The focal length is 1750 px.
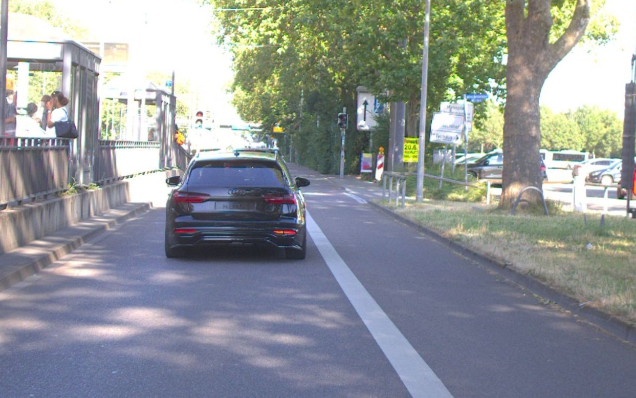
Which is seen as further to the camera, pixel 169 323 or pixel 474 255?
pixel 474 255

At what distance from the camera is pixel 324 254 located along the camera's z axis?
23892mm

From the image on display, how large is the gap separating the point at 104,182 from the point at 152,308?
17.6 metres

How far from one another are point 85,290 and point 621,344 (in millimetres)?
6278

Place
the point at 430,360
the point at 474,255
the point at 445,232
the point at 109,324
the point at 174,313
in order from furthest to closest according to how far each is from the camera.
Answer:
the point at 445,232
the point at 474,255
the point at 174,313
the point at 109,324
the point at 430,360

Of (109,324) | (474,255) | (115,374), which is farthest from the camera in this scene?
(474,255)

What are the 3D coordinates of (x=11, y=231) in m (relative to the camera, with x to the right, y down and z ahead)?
(-3.64, 0.38, 20.77)

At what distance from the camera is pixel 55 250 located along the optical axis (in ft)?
72.4

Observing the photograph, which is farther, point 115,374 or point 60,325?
point 60,325

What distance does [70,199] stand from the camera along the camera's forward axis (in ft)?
87.8

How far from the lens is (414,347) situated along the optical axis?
13202 millimetres

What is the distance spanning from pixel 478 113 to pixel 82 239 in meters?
35.3

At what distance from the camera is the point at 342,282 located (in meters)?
19.2

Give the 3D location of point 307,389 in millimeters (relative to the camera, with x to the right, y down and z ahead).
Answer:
(-68, 1164, 10840)

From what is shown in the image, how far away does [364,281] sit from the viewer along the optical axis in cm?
1940

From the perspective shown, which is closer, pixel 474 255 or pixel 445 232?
pixel 474 255

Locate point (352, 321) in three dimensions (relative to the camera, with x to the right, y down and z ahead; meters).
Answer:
(0.30, 1.05, 15.06)

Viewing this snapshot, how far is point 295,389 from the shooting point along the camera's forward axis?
1098cm

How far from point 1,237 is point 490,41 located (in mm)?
42774

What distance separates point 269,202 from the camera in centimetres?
2165

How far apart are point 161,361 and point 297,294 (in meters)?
5.64

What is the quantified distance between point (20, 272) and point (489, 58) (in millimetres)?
44315

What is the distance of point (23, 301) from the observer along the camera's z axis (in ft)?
53.7
